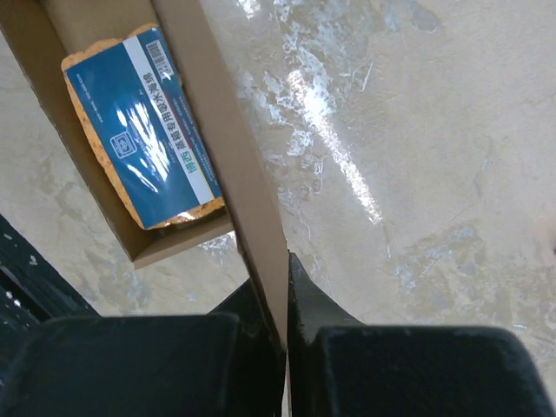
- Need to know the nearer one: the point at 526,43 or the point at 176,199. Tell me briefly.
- The point at 176,199 is nearer.
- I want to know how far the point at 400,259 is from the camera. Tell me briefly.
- I'd say 28.1 centimeters.
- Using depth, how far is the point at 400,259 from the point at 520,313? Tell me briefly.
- About 13.0 centimeters.
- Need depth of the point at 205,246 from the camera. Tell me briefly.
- It's roughly 26.8 centimeters from the lens.
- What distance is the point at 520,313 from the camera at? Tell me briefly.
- It's about 30.3 centimeters away.
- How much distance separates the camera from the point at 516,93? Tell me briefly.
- 24.8 centimeters from the camera.
